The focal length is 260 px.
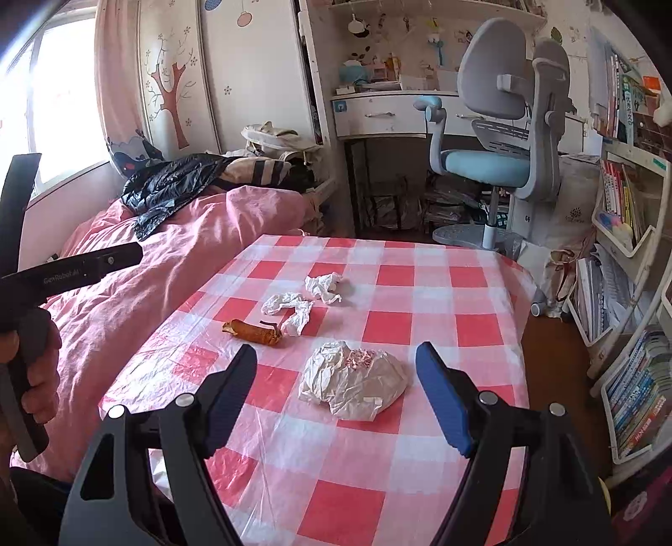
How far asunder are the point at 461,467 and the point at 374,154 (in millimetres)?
1716

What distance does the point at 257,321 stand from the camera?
347mm

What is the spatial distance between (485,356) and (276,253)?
1.332ft

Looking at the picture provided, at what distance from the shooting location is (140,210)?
34.31 inches

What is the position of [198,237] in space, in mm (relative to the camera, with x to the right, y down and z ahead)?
(-306, -101, 514)

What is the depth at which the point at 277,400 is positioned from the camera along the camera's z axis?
0.242 m

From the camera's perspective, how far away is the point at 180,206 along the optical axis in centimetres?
64.7

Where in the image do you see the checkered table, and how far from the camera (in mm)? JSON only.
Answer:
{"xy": [420, 471], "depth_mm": 161}

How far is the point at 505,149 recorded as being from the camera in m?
0.524

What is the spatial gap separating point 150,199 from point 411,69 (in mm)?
1573

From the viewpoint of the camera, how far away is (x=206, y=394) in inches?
2.90

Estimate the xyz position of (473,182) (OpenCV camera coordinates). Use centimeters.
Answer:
(84.7, -61.4, 134.1)

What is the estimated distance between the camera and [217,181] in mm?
732

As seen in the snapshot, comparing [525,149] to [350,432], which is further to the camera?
[525,149]

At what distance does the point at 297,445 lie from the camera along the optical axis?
0.198 metres

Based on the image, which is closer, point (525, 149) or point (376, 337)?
point (376, 337)

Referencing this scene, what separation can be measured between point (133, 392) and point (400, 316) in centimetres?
37.6

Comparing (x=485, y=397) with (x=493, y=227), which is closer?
(x=485, y=397)

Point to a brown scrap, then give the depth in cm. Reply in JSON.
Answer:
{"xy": [252, 332], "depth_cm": 31.1}
